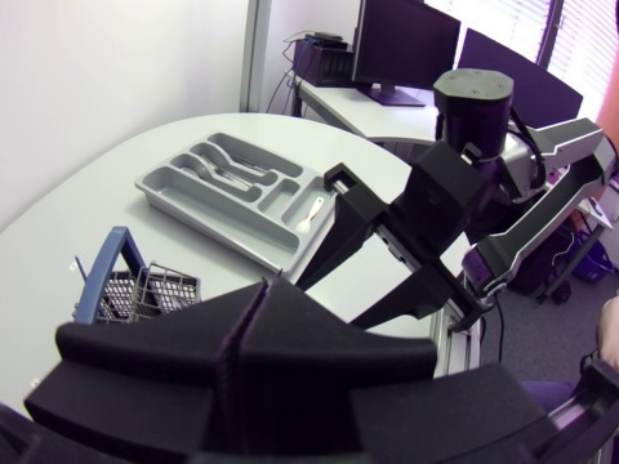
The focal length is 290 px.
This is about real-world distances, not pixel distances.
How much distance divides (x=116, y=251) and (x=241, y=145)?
20.82 inches

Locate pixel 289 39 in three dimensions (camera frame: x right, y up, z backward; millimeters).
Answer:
(-92, 1104, -1416)

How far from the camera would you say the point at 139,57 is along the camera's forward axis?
62.3cm

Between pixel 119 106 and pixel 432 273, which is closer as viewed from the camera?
pixel 432 273

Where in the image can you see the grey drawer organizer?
(218, 181)

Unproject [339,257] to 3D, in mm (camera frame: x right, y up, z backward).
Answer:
(22, -18, -207)

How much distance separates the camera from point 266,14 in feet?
2.38

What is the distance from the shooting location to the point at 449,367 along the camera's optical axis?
37.3 cm

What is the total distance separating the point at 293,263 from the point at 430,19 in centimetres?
132.9

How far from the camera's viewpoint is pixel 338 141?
0.89m

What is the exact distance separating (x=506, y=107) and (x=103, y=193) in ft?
2.35

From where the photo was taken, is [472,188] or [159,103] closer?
[472,188]

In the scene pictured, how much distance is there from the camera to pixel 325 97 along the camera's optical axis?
118.1 cm

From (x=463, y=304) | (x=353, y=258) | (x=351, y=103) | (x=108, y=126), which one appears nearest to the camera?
(x=463, y=304)

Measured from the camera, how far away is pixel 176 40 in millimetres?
721

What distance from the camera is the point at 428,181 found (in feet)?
0.53

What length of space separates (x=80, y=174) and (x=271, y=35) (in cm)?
113.7

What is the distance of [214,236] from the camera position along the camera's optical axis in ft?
1.65
